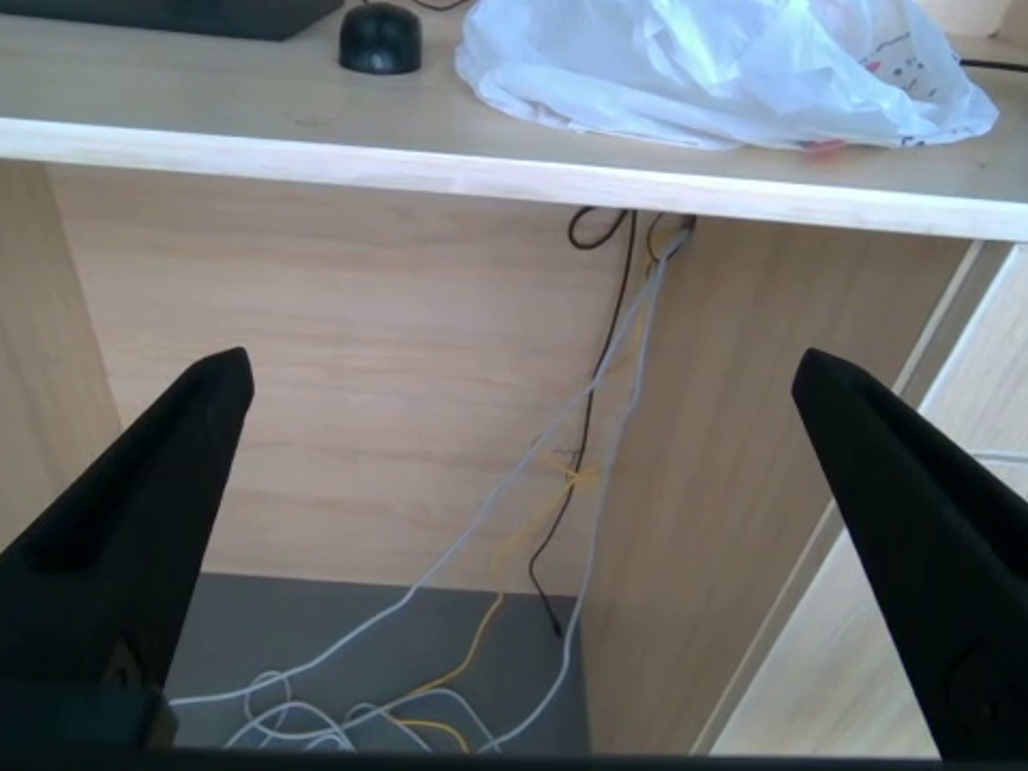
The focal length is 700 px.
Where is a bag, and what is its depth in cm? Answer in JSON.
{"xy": [703, 73], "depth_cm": 28.9}
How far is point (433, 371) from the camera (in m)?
0.937
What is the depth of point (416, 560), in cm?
116.4
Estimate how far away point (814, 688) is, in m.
0.561
